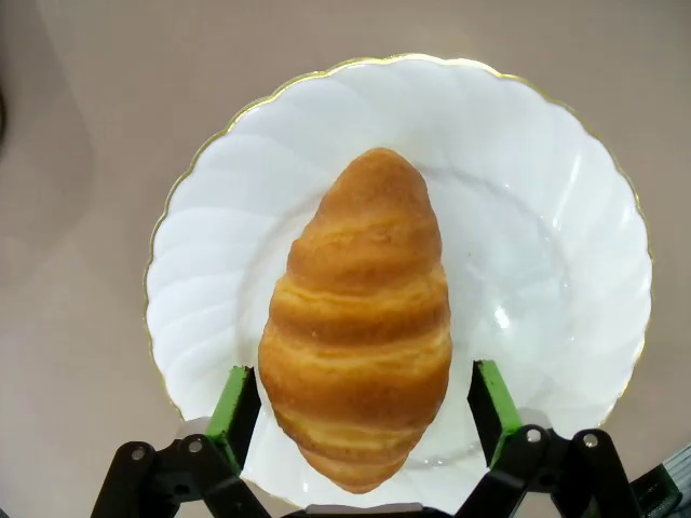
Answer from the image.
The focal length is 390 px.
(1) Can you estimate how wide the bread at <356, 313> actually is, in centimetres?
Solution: Looks like 6.1cm.
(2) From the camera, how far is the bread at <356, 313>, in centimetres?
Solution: 11.4cm from the camera.
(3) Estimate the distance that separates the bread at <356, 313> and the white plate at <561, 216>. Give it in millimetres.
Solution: Roughly 86mm.
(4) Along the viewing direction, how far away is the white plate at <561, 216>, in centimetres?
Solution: Somewhere near 13.0cm.
